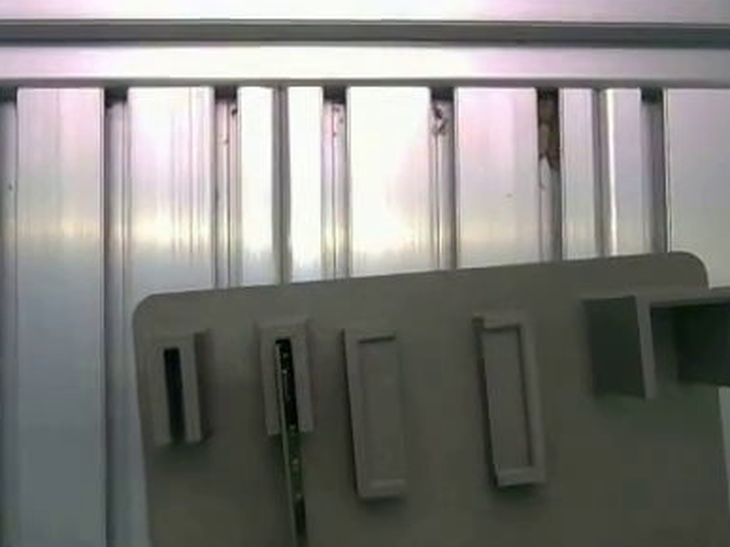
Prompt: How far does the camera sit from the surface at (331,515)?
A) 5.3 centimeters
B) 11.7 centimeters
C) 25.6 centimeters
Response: C

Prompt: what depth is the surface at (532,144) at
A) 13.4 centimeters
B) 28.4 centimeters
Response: B

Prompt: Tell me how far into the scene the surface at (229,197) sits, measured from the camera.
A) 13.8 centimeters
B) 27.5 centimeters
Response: B

